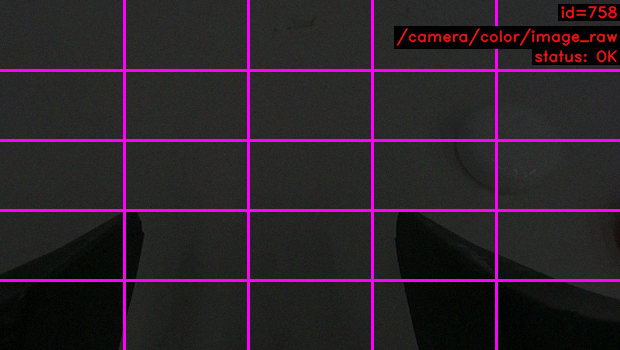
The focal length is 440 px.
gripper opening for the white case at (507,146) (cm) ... 5
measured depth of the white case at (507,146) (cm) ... 22
